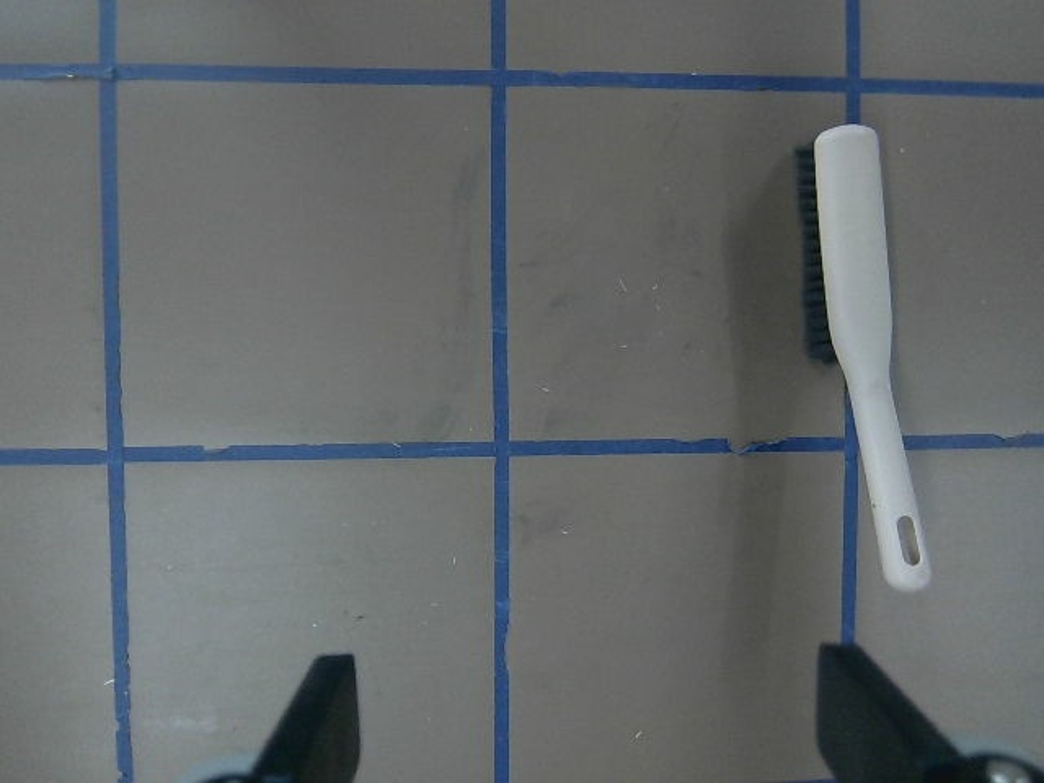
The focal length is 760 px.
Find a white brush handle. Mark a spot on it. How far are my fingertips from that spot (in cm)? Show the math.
Where the fingertips would meet: pixel (581, 666), depth: about 16.0 cm
White brush handle: pixel (850, 196), depth: about 45.4 cm
Ahead = object depth - fingertip depth = 45.4 - 16.0 = 29.4 cm
Right of the fingertips: about 18.4 cm
Down from the fingertips: about -17.6 cm
Distance = sqrt(ahead^2 + right^2 + down^2) = sqrt(29.4^2 + 18.4^2 + (-17.6)^2) = 38.9 cm
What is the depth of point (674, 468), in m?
0.504
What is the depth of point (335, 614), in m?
0.493
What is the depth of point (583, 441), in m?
0.499
